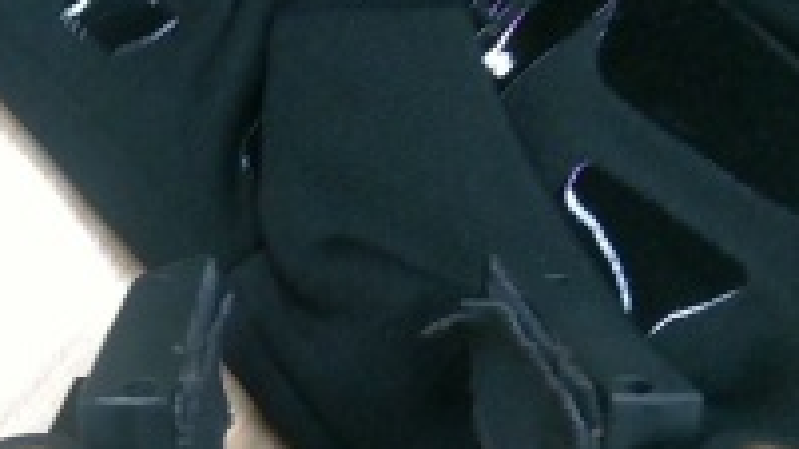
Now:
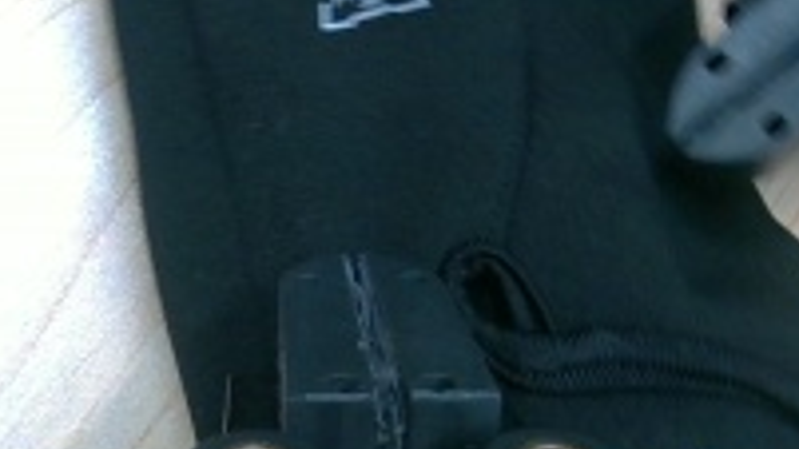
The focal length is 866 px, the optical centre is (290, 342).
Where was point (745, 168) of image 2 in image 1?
moved
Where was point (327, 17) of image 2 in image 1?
out of view
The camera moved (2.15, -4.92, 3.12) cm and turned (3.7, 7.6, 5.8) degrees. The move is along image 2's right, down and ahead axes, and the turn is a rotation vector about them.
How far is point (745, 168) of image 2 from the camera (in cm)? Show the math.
In image 1: it moved, so can't triangulate
Estimated depth ≈ 12.3 cm
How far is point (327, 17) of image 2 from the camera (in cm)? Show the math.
In image 1: out of view, so can't triangulate
Estimated depth ≈ 12.0 cm
